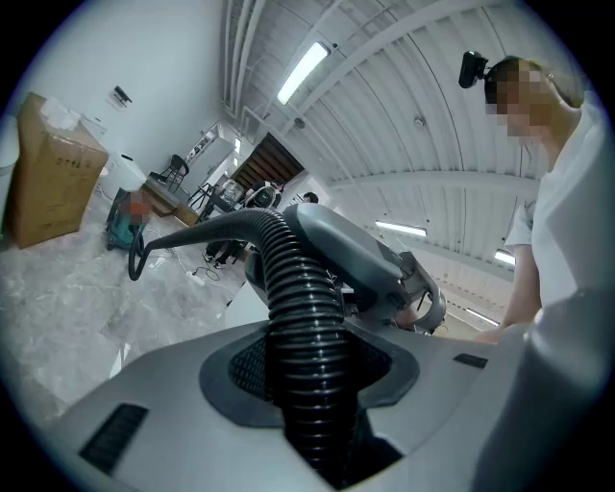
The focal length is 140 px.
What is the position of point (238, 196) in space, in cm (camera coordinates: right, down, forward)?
(-179.4, -137.0, 353.9)

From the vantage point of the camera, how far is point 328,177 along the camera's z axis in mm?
3372

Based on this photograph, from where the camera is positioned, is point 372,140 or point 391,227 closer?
point 372,140

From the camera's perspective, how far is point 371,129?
159.8 cm

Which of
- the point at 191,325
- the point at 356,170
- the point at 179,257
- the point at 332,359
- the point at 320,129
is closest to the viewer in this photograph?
the point at 332,359

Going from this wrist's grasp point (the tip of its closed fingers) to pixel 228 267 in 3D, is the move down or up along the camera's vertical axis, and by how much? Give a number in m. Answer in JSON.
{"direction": "down", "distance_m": 0.279}

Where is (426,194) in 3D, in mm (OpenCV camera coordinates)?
(1932, -865, 1878)

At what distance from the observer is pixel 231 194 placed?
11.309ft

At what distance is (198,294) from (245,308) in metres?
0.580

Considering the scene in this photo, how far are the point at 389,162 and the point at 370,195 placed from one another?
1.070 meters

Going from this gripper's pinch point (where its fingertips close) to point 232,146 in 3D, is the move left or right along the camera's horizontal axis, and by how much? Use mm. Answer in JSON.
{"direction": "left", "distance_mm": 2257}

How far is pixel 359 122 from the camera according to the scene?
1.607 metres

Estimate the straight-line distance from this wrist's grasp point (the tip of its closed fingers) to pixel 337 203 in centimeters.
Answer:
389.8

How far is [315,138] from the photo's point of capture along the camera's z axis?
2460 millimetres

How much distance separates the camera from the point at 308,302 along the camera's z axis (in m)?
0.077

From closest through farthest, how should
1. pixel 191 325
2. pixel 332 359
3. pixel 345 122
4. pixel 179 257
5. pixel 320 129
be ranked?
1. pixel 332 359
2. pixel 191 325
3. pixel 179 257
4. pixel 345 122
5. pixel 320 129

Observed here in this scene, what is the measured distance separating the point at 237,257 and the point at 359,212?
3.344m

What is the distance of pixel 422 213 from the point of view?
2.280 metres

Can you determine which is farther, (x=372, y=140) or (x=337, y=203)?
(x=337, y=203)

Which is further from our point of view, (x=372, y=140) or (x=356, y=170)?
(x=356, y=170)

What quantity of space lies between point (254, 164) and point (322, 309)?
15.010 feet

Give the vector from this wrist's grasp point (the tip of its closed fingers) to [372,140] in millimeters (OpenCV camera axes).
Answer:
(973, -1655, 1657)

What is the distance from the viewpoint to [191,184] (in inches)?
133.99

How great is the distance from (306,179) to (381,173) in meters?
1.819

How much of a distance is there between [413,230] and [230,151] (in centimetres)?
514.8

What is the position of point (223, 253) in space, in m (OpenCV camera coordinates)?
(-1.347, 0.085, 2.174)

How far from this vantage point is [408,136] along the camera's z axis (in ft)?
4.376
